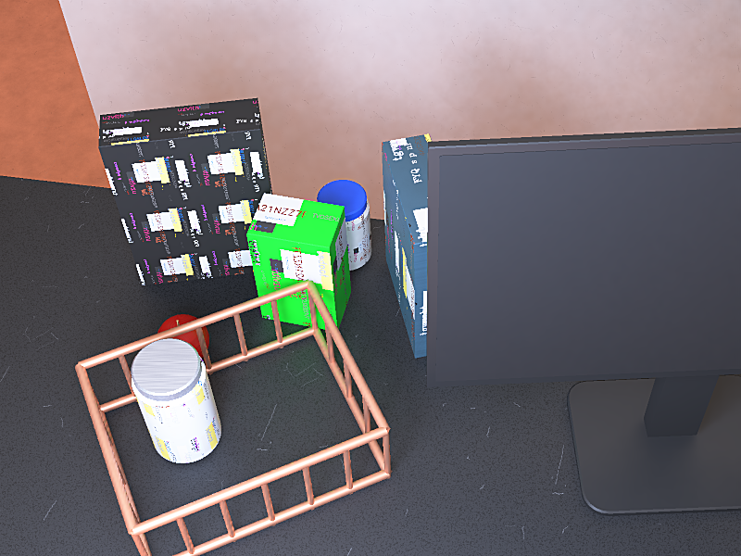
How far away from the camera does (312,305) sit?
1303mm

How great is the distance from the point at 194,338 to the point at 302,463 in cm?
24.8

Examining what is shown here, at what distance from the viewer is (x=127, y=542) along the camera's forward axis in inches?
46.74

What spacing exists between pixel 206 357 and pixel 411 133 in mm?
677

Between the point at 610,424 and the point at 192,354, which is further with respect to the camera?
the point at 610,424

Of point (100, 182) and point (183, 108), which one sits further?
point (100, 182)

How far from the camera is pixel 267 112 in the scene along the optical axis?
184.3 centimetres

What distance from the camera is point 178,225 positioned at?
4.362 ft

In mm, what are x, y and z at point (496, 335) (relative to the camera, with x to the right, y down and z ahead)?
(122, 56, 1056)

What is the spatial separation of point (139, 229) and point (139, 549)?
0.40 m

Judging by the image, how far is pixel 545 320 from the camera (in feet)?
3.40

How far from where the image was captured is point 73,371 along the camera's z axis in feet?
4.36

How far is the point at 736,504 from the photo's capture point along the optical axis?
1.18 m

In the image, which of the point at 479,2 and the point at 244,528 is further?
the point at 479,2

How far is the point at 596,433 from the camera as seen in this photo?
1.24 m

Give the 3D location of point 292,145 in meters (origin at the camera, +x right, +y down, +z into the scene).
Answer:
(-0.135, -0.228, 1.895)

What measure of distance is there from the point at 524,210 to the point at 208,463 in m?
0.53
